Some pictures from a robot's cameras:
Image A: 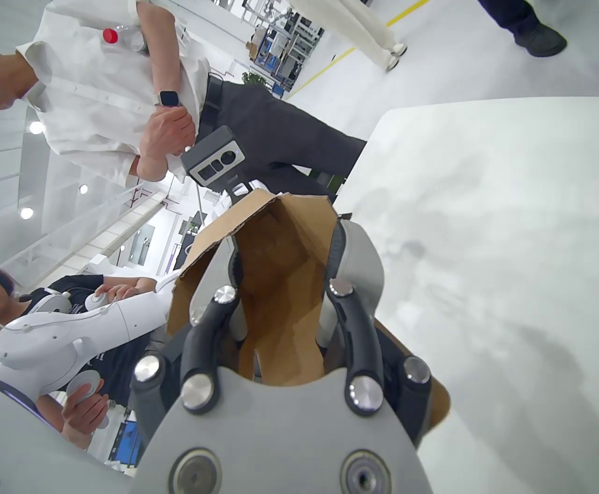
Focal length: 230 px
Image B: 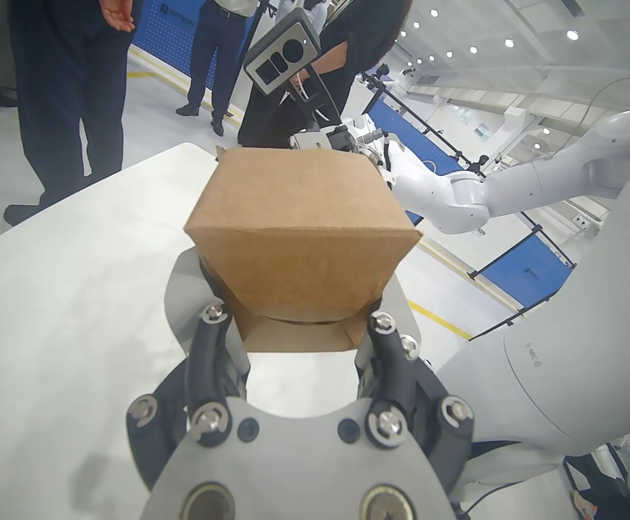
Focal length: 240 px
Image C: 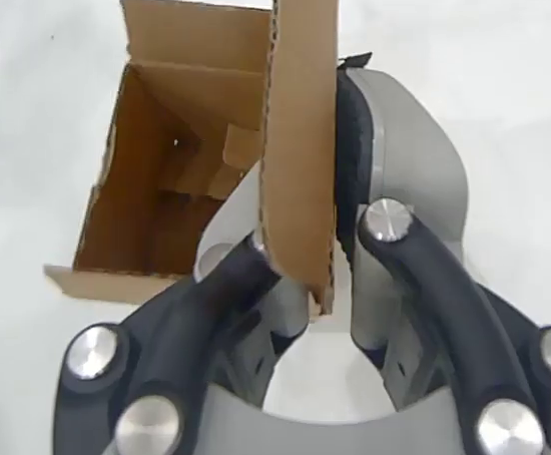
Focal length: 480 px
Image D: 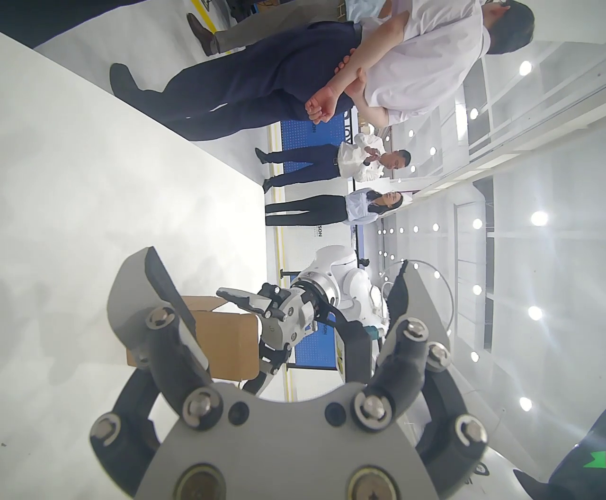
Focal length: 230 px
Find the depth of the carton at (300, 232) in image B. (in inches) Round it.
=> 3 inches.
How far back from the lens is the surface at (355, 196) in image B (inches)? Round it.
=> 3 inches.
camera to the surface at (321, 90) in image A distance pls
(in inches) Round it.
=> 120 inches.
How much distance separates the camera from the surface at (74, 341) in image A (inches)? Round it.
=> 16 inches.
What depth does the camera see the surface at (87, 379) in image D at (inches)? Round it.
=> 9 inches.
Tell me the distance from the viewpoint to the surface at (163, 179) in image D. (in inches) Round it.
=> 14 inches.
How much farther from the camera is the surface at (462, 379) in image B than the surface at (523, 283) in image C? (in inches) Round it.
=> 9 inches.
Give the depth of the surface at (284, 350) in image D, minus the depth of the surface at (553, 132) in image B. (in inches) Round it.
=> -124 inches.
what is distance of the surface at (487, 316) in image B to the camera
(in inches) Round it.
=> 110 inches.
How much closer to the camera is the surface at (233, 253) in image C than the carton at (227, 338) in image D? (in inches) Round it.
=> 6 inches.
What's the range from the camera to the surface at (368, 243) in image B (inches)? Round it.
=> 3 inches.
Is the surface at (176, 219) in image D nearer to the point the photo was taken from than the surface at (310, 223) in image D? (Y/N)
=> Y.
